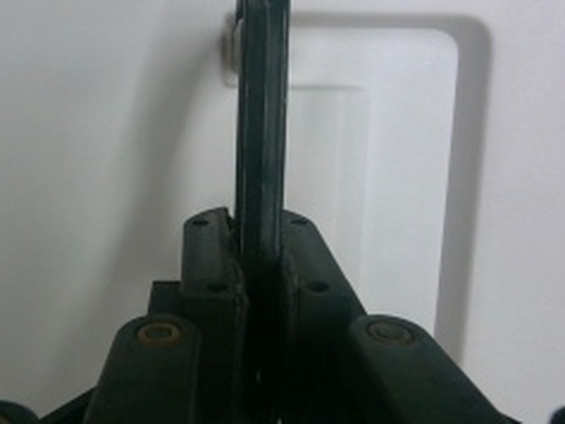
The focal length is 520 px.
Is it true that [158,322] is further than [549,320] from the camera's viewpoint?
No

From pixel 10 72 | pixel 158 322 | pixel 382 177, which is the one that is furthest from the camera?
pixel 382 177

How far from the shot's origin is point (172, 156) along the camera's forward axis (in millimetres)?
168

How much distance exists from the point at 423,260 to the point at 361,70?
68mm

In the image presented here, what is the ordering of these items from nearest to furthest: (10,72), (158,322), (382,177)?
1. (158,322)
2. (10,72)
3. (382,177)

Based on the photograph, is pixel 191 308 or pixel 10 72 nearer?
pixel 191 308

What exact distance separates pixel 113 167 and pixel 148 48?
4.0 cm

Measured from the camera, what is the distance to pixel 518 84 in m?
0.19

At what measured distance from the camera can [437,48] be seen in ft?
0.59

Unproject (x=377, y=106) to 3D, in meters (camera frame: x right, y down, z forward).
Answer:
(0.030, -0.035, 0.179)

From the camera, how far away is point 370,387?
67 mm

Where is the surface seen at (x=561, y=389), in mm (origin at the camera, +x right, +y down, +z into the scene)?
(99, 64, 202)

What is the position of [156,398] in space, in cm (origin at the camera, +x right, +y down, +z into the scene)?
(-1.5, 2.2, 5.9)

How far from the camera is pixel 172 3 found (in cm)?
16.3

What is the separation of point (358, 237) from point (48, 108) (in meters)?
0.11

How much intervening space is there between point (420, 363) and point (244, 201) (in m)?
0.04

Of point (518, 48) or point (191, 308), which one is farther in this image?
point (518, 48)

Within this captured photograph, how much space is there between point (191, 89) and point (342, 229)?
0.07 m

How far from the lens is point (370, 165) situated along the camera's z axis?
18.1 cm

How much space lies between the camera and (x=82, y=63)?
6.25 inches

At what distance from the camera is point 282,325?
82 millimetres

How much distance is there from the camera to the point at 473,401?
64 millimetres
